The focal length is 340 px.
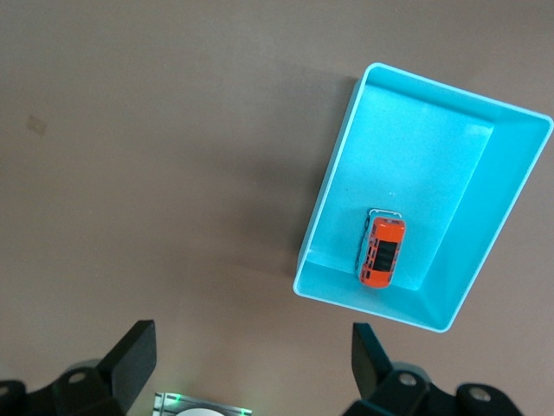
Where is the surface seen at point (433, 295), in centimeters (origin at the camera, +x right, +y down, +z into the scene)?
(24.4, 13.7, 52.7)

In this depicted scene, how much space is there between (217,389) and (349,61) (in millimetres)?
636

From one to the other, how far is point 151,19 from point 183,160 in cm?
20.2

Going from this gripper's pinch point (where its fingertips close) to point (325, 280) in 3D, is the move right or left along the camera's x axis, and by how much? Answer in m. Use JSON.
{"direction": "right", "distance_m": 0.084}

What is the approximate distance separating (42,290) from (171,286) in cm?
24.0

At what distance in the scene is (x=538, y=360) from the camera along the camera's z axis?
615 mm

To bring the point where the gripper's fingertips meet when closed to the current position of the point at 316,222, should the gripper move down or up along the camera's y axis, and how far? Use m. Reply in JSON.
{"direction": "up", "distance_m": 0.043}

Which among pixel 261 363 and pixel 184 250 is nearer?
pixel 184 250

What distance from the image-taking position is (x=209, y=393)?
661mm

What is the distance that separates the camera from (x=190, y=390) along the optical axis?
2.167 ft

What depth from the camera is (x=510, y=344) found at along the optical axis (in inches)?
23.88

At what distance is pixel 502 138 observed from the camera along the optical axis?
0.466 metres

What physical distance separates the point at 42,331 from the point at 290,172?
0.559 m

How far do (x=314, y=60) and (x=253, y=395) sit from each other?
61.8cm

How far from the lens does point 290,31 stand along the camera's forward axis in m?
0.468

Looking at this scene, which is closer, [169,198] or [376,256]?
[376,256]

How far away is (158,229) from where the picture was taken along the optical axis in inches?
22.08

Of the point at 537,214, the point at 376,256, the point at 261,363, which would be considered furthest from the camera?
the point at 261,363

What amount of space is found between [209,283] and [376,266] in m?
0.287

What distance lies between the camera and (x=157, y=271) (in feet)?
1.919

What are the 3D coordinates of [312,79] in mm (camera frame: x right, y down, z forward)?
(49, -189, 486)

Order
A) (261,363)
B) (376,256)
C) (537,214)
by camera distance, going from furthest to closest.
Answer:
1. (261,363)
2. (537,214)
3. (376,256)

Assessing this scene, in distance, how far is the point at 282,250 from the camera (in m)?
0.565

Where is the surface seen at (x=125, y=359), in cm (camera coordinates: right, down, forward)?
(-5.5, 5.4, 11.9)

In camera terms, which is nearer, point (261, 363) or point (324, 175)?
point (324, 175)

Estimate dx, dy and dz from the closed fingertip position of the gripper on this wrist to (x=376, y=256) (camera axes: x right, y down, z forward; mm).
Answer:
(157, 12, 338)

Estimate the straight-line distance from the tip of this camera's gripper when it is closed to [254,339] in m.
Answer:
0.491
